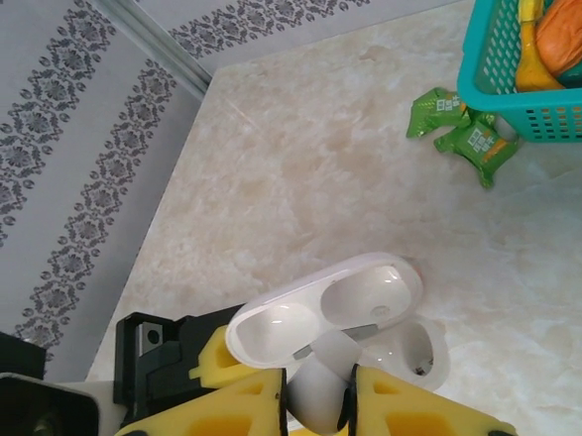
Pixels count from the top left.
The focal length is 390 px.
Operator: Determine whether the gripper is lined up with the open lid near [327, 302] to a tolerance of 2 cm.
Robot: Yes
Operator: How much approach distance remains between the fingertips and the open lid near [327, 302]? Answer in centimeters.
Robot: 2.5
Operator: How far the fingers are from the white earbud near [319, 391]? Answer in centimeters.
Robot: 0.6
